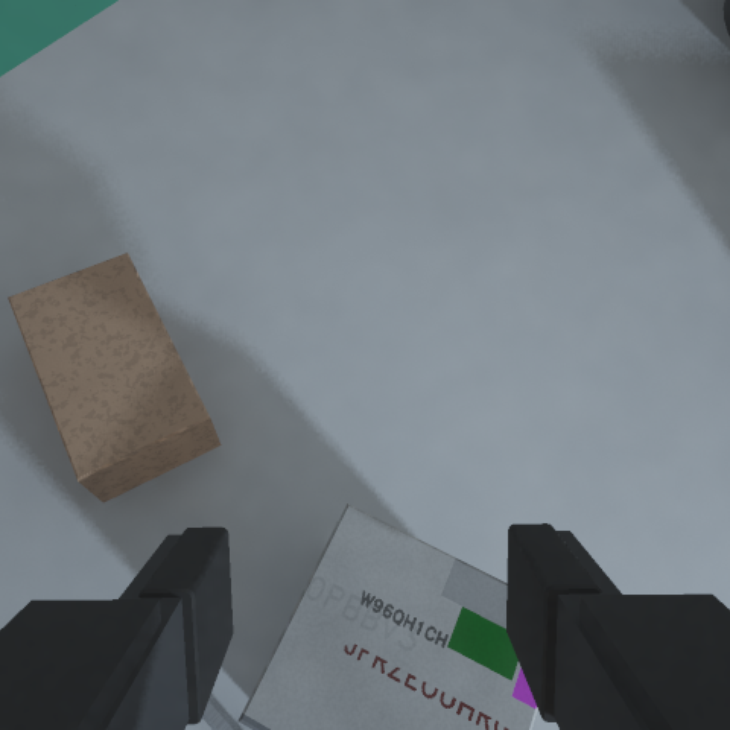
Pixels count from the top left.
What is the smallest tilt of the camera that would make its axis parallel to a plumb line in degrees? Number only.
28
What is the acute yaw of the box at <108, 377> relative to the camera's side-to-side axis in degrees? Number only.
60
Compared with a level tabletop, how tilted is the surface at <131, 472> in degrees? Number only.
90
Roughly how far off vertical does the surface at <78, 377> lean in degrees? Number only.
90
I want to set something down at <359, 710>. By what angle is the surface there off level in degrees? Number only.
0
